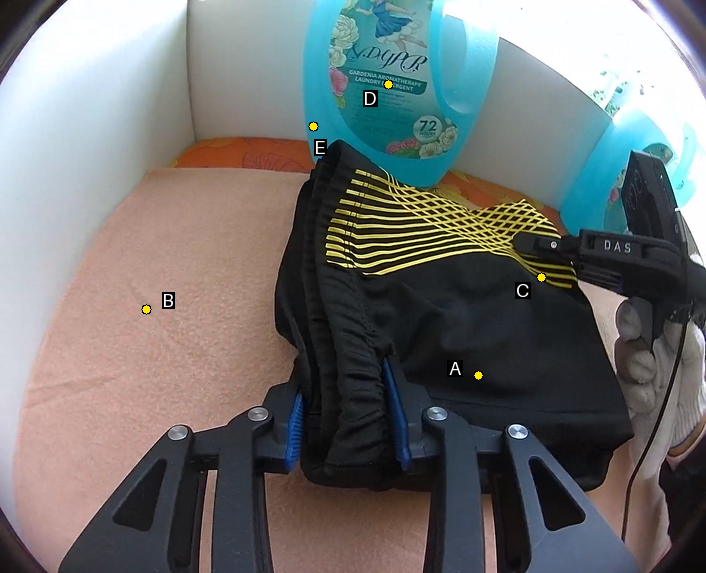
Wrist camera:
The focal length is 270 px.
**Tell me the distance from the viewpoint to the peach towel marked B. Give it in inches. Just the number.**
5.0

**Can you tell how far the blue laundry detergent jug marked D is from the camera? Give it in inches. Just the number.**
6.4

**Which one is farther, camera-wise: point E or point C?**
point E

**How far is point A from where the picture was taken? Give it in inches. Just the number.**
4.7

